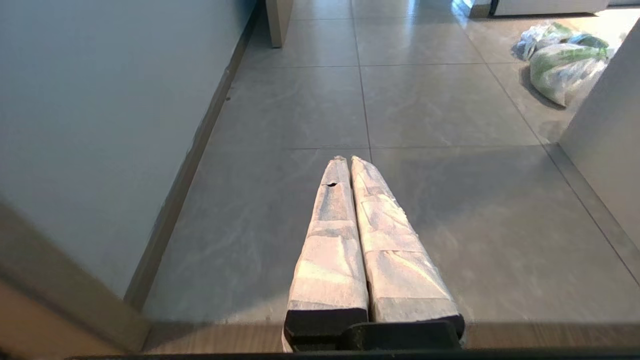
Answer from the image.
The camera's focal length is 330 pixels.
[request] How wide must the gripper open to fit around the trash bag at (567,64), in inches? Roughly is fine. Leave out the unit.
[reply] 10
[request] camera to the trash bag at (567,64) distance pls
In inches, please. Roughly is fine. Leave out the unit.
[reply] 50
